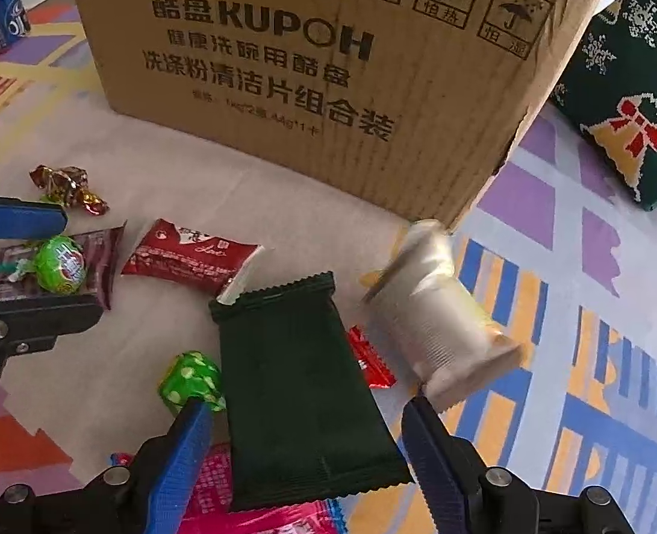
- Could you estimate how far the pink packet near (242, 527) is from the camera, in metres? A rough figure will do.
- About 0.10 metres.
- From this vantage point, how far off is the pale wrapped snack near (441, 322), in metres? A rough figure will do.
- The depth is 0.13 metres.
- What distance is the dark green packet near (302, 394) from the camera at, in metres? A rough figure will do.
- I'd say 0.11 metres.
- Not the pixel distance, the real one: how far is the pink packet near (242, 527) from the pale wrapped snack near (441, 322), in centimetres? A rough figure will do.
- Roughly 10 centimetres.
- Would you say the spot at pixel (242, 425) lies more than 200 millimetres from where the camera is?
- No
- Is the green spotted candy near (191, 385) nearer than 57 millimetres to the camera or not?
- No
